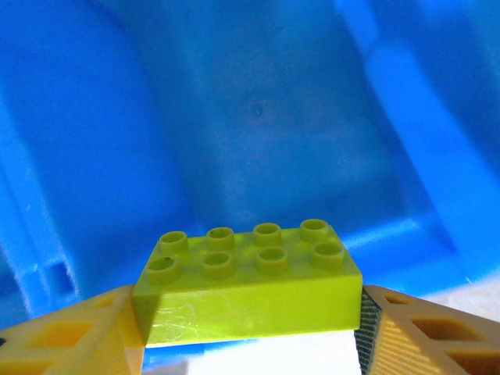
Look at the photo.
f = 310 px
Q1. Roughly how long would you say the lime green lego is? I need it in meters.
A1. 0.063

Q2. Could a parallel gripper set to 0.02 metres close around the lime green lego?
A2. nope

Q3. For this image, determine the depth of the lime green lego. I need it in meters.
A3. 0.084

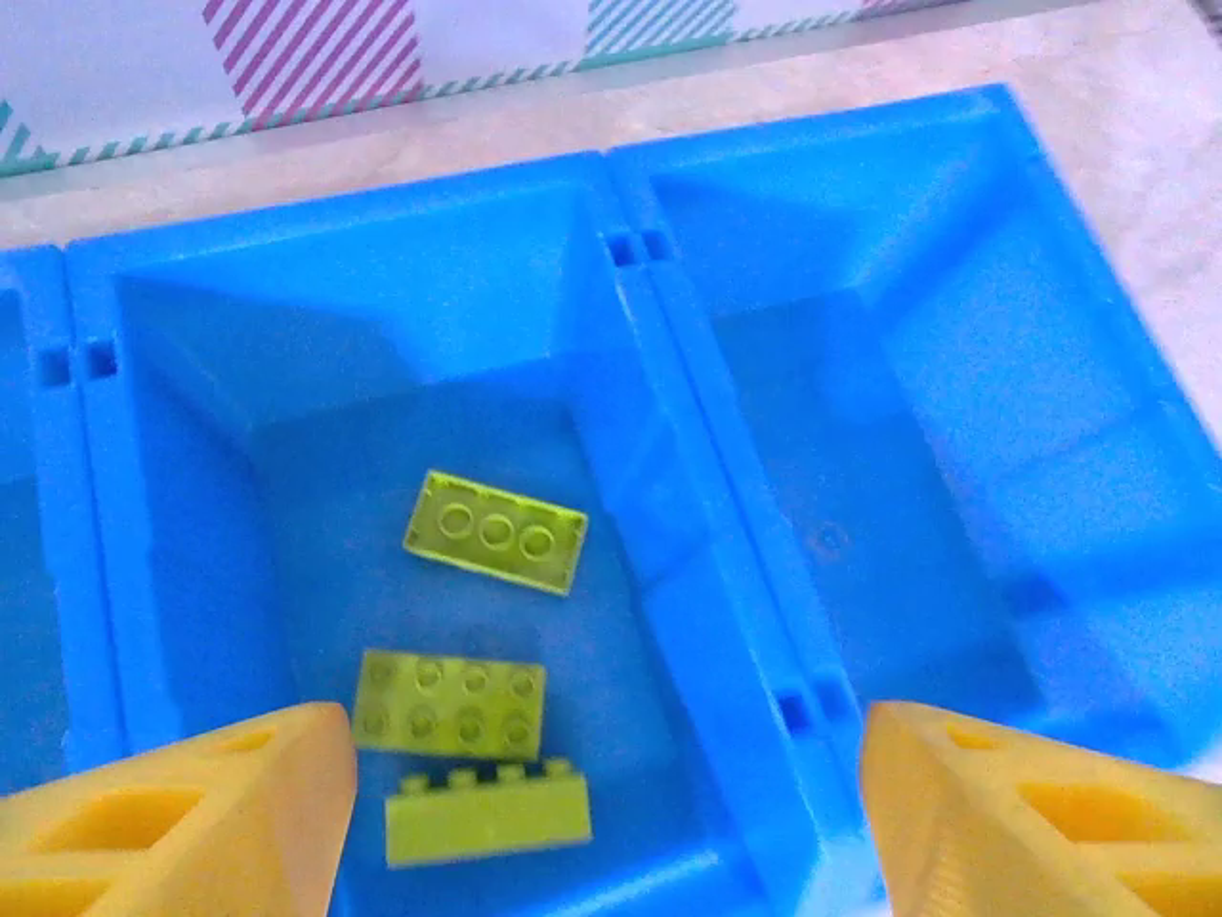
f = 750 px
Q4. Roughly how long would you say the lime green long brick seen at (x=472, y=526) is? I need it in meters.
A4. 0.065

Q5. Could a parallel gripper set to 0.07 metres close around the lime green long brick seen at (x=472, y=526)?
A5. yep

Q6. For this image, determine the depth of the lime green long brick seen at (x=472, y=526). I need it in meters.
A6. 0.286

